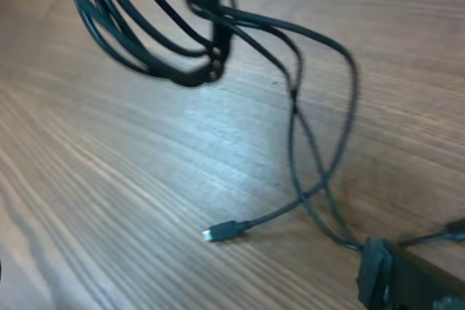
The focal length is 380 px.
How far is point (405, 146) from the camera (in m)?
0.265
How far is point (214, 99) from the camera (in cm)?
36.5
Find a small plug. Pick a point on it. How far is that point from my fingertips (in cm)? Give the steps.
Where the fingertips would meet: at (184, 256), depth ≈ 9.5 cm
Small plug: at (227, 230), depth ≈ 29.2 cm
Forward = object depth - fingertip depth = 29.2 - 9.5 = 19.7 cm
Right of the fingertips ≈ 3.3 cm
Down from the fingertips ≈ 5.3 cm
Total distance = √(forward² + right² + down²) = √(19.7² + 3.3² + 5.3²) = 20.7 cm
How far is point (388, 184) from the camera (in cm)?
25.9
